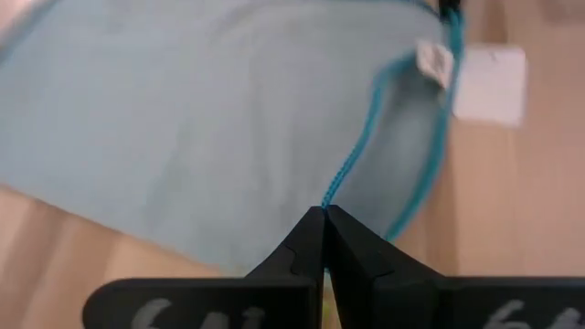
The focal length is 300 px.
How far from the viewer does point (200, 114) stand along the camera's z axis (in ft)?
0.669

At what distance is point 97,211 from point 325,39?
0.631ft

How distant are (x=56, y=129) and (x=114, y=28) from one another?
9.9cm

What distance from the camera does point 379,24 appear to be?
20.2 cm

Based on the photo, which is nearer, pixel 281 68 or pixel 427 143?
pixel 427 143

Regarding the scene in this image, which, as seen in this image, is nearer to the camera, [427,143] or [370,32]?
[427,143]

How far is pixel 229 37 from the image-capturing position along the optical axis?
0.224 metres

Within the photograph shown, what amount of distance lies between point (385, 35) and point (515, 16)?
80 millimetres

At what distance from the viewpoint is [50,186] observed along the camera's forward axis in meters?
0.206

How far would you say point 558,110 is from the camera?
0.160 metres

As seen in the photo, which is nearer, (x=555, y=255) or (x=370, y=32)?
(x=555, y=255)

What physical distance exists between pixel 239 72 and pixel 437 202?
6.05 inches

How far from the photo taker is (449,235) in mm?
149

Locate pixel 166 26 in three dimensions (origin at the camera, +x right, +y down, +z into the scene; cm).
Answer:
(-10.5, -11.6, 24.1)

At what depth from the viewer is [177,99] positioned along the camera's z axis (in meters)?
0.212

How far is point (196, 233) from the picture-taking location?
0.573 ft

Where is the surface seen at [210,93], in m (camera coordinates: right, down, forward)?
(-0.060, -0.052, 0.209)

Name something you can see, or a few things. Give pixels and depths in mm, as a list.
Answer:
- teal stitched hem [344,170]: 169 mm
